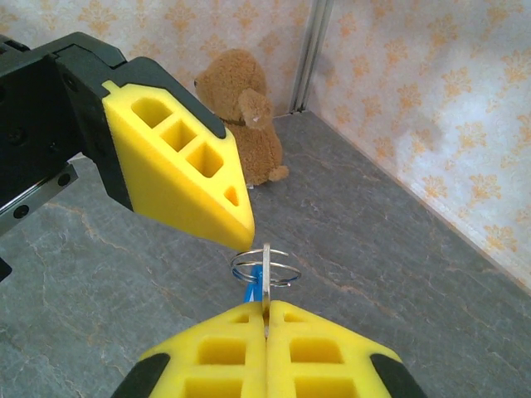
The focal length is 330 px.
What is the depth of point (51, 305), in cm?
40.6
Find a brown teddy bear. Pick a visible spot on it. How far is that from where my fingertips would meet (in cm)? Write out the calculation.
Where the fingertips would meet: at (270, 318), depth ≈ 9.3 cm
Brown teddy bear: at (231, 87), depth ≈ 50.1 cm
Forward = object depth - fingertip depth = 50.1 - 9.3 = 40.8 cm
Right of the fingertips ≈ -5.9 cm
Down from the fingertips ≈ -20.4 cm
Straight-line distance = sqrt(forward^2 + right^2 + down^2) = sqrt(40.8^2 + (-5.9)^2 + (-20.4)^2) = 46.0 cm
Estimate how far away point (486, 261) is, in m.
0.574
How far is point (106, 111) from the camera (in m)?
0.103
